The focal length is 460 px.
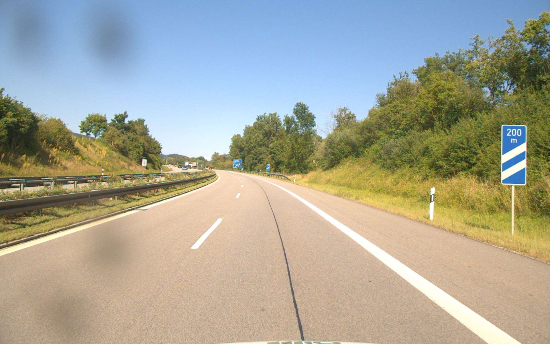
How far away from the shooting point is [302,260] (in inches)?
316

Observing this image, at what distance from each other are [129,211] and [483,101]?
90.6ft

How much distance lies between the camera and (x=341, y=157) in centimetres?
6332

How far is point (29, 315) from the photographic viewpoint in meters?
4.97

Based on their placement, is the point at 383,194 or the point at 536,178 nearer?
the point at 536,178

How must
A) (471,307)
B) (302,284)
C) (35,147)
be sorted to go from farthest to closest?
(35,147), (302,284), (471,307)

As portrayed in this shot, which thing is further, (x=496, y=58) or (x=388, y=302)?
(x=496, y=58)

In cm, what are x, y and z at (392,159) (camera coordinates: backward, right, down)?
(-3711, 904, -77)

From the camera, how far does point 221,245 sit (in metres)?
9.75

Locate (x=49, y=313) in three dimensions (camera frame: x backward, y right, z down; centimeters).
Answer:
(-498, -247, 148)

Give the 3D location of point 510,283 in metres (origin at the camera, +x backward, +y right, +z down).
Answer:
(-6.33, 3.16, 1.49)

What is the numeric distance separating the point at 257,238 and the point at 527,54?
1030 inches

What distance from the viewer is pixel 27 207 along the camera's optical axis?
11.2 m

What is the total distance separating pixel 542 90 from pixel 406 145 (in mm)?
10665

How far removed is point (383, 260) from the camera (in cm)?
795

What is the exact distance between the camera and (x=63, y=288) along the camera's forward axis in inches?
243

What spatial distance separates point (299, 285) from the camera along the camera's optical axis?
6191 millimetres

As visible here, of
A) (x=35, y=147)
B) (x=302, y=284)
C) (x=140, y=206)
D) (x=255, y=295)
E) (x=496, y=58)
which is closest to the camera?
(x=255, y=295)

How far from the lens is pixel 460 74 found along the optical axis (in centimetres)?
3450

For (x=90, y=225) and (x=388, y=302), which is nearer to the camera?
(x=388, y=302)

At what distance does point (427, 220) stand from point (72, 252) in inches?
404

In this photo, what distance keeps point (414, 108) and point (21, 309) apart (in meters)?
38.2

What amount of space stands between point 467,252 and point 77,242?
8.09 m
